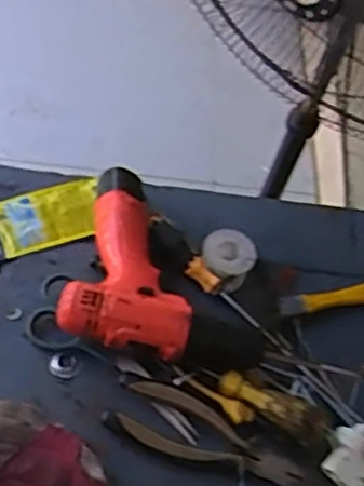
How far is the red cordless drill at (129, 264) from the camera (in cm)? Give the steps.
Endpoints: (64, 284), (264, 354)
Real size: about 20.2 cm
Size in the image = sqrt((264 - 64)^2 + (354 - 284)^2) = 212 px
Focal length: about 750 px
Depth = focal length * real size / size in the image = 750 * 20.2 / 212 = 71.5 cm
